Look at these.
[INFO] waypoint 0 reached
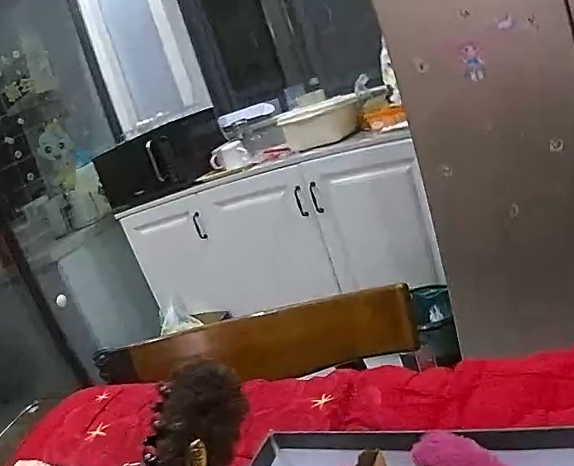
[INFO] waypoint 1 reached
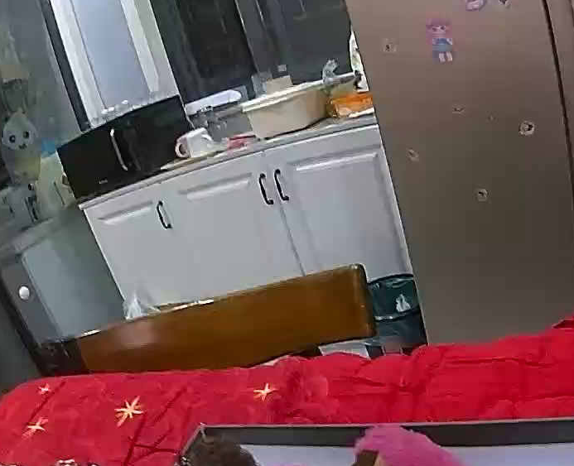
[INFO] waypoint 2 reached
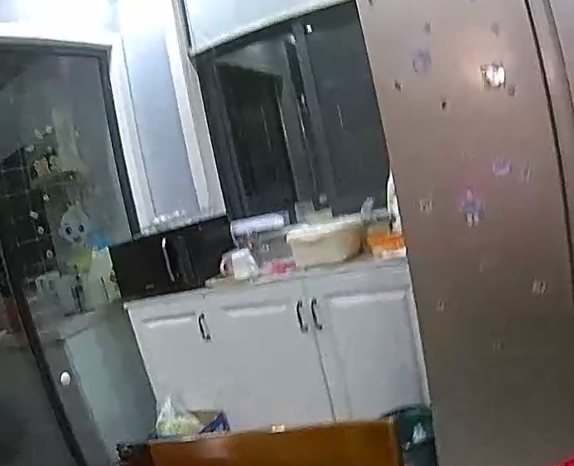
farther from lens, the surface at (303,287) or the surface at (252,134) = surface at (252,134)
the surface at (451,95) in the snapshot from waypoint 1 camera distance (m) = 1.0
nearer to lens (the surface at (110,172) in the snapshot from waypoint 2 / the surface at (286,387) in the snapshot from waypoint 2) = surface at (286,387) in the snapshot from waypoint 2
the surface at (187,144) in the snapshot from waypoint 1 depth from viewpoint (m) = 1.9
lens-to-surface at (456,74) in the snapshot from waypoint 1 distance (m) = 1.0
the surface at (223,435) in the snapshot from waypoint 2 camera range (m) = 0.7
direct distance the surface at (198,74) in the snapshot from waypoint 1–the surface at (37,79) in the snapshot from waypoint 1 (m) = 0.7
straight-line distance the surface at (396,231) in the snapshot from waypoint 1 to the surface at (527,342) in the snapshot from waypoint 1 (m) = 1.3
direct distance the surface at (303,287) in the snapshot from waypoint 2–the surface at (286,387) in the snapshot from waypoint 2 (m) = 0.4
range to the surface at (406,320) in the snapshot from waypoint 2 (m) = 1.6
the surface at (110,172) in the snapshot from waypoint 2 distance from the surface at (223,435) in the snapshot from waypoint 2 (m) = 2.0
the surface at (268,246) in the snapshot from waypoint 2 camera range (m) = 2.1
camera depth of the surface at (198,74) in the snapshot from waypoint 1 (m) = 2.2
